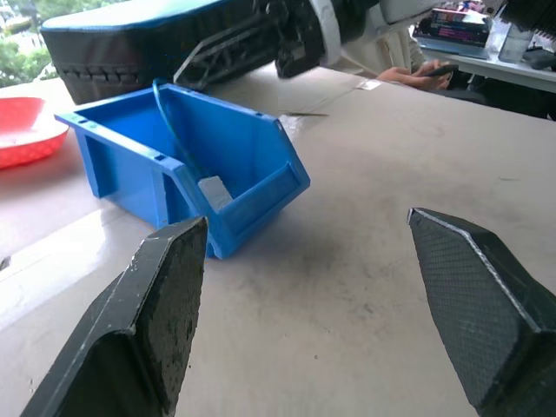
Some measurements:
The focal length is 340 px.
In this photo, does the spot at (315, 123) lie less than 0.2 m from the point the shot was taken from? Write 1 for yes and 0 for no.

0

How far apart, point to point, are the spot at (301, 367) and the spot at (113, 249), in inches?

I'd say 6.5 in.

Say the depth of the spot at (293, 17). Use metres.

The camera is 0.247 m from the spot at (293, 17).

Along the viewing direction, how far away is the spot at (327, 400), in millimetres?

Its depth is about 177 mm.

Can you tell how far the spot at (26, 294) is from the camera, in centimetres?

Roughly 22.2 cm.

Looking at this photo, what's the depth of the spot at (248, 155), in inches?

Somewhere near 11.1 in.

